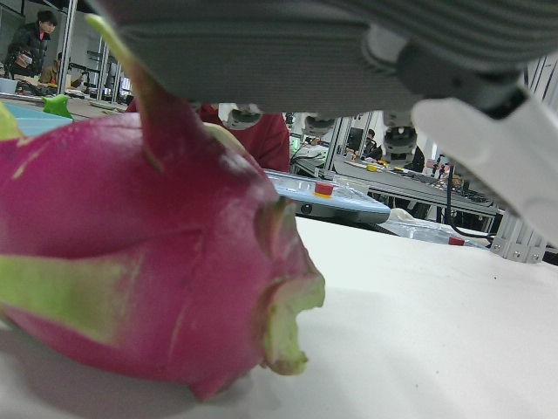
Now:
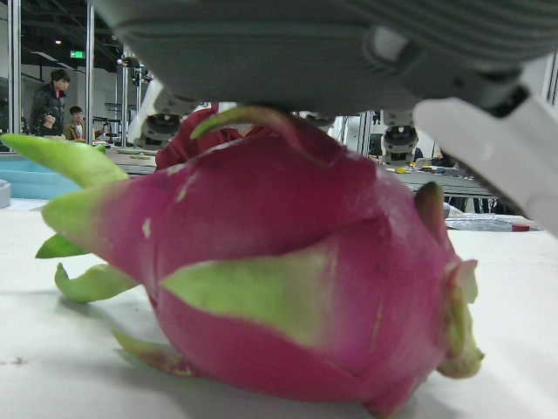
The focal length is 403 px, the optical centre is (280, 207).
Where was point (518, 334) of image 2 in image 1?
[383, 340]
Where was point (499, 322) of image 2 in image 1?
[372, 326]
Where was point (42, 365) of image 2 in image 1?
out of view
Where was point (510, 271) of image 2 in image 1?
[413, 280]
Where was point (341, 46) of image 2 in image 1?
on the gripper
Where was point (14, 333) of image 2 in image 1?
out of view
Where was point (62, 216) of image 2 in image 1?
out of view
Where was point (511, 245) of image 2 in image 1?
[430, 256]
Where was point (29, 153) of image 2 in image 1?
out of view
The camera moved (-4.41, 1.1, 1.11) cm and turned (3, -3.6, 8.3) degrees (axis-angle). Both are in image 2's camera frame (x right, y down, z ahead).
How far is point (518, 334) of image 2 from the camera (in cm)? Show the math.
Match in image 1: (383, 340)
Lens distortion: small
With the camera's turn undone = (383, 340) rotated by (-3, 3.6, -8.3) degrees = (433, 348)
Shift in x = 433 - 518 = -85 px
Pixels from centre = 433 - 280 = 153 px
Depth = (focal length · move right - pixels from centre · move ahead) / shift = (403 · (-4.41) - 153 · 1.11) / (-85) = (-1777.23 - 169.83) / (-85) = -1947.06 / (-85) = 22.9 cm
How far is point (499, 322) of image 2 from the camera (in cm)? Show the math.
Match in image 1: (372, 326)
Lens distortion: small
With the camera's turn undone = (372, 326) rotated by (-3, 3.6, -8.3) degrees = (419, 335)
Shift in x = 419 - 499 = -80 px
Pixels from centre = 419 - 280 = 139 px
Depth = (focal length · move right - pixels from centre · move ahead) / shift = (403 · (-4.41) - 139 · 1.11) / (-80) = (-1777.23 - 154.29) / (-80) = -1931.52 / (-80) = 24.1 cm
